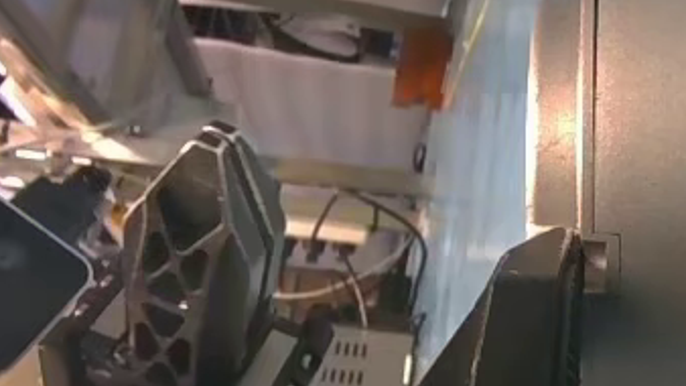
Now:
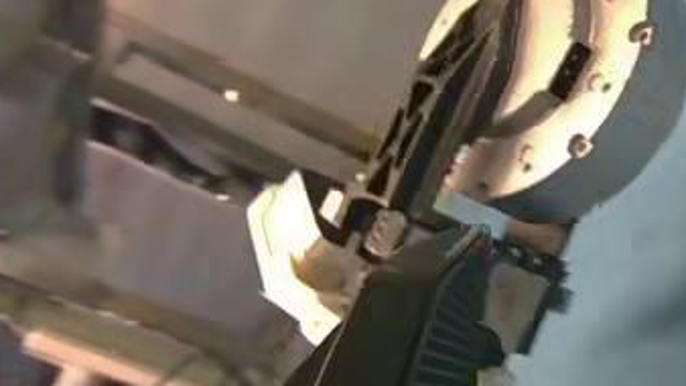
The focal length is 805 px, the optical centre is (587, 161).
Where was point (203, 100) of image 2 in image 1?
out of view
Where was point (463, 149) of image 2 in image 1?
moved
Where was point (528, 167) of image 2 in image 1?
moved
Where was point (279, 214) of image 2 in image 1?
moved
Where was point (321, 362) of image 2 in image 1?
on the gripper
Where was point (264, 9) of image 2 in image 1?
out of view
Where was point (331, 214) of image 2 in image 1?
moved
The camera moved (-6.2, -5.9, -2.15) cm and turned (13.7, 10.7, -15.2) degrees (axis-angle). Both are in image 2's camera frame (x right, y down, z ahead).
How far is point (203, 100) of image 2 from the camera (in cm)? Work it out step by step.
Match in image 1: out of view, so can't triangulate
Depth by eye ≈ 106.8 cm
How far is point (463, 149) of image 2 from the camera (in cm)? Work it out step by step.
Match in image 1: it moved, so can't triangulate
Depth by eye ≈ 22.0 cm
